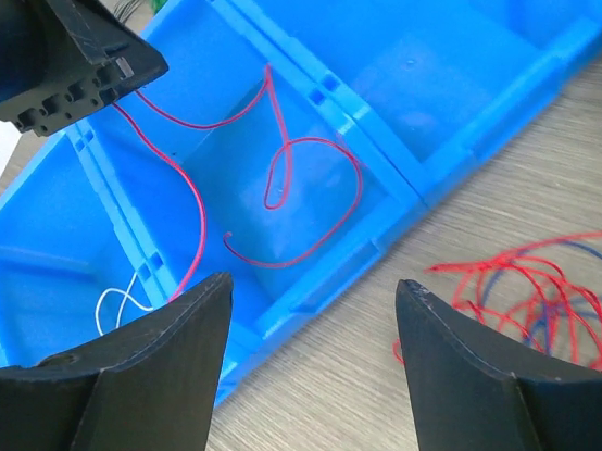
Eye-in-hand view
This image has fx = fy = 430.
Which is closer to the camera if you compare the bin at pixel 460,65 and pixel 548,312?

Pixel 548,312.

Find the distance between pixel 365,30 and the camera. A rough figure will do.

37 cm.

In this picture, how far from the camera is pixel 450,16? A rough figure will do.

34 cm.

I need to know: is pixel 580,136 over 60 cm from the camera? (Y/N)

N.

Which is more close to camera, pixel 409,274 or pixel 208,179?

Pixel 409,274.

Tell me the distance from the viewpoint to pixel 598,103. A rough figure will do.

28 cm.

